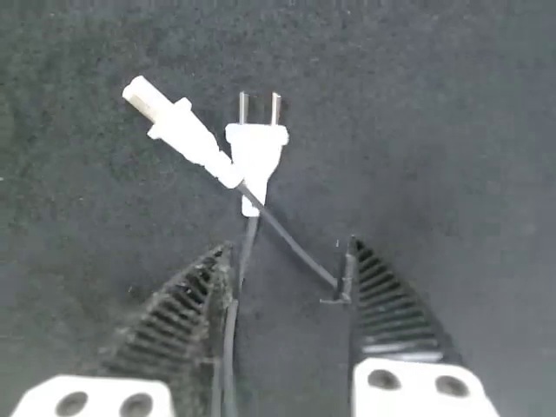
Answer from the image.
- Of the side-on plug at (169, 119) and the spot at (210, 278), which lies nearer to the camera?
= spot at (210, 278)
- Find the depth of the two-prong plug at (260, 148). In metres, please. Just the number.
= 0.170
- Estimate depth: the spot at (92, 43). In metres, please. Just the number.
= 0.146
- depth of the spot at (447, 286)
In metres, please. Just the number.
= 0.220
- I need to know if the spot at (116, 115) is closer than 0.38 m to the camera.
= yes
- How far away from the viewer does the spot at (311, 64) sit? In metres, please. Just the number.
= 0.163
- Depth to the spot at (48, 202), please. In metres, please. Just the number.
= 0.164
